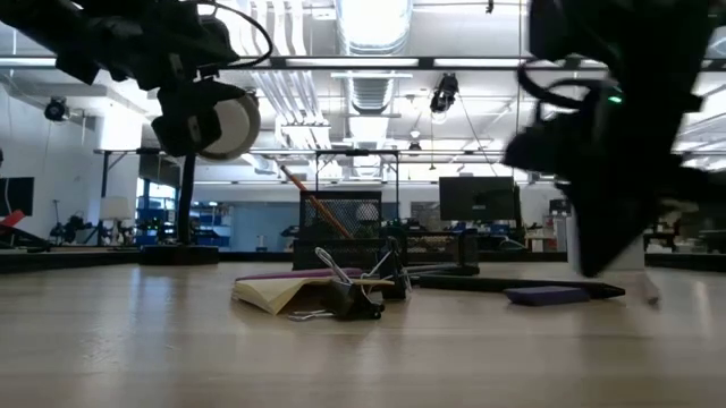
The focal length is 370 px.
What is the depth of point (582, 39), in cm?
22.8
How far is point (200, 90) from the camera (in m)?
0.332
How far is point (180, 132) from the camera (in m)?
0.390
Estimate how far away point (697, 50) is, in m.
0.243
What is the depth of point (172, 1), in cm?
31.5
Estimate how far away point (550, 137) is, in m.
0.235
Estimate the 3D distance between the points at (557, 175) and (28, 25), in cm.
48.9
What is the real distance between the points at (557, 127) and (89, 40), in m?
0.431
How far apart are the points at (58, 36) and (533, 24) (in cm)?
45.3
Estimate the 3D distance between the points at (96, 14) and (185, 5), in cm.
11.0
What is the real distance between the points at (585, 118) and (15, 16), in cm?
52.5
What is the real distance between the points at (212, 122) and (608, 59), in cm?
36.7
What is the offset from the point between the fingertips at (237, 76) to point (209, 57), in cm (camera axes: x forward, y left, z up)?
-1.2, 1.9, 1.2
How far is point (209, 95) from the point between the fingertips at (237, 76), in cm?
3.3
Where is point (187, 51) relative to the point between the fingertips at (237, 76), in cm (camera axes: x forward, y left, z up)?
-1.2, 3.7, 1.6
